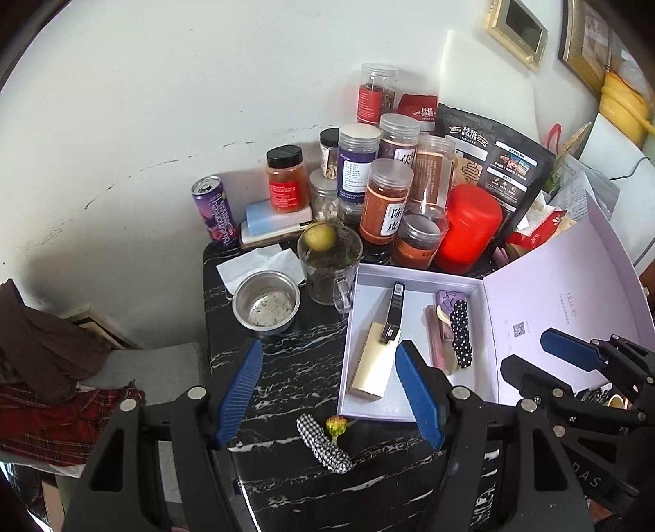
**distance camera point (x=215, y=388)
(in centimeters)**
7.7 cm

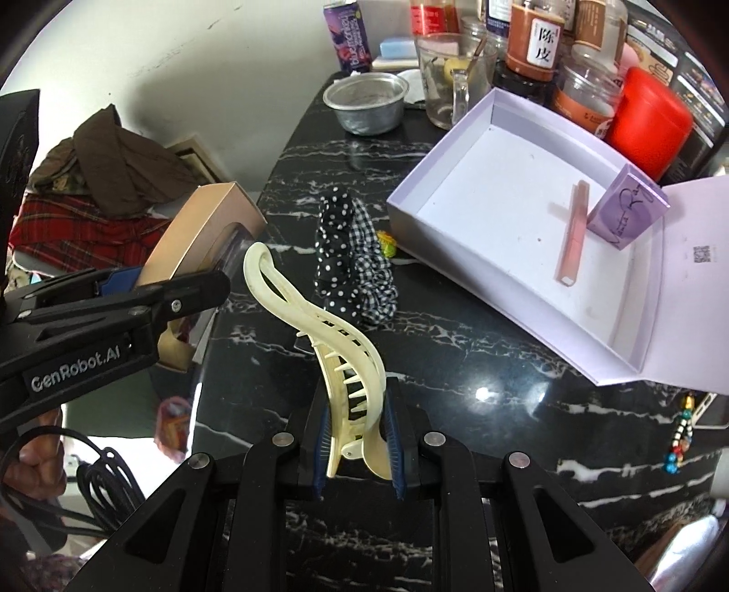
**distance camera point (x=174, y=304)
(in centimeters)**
9.7 cm

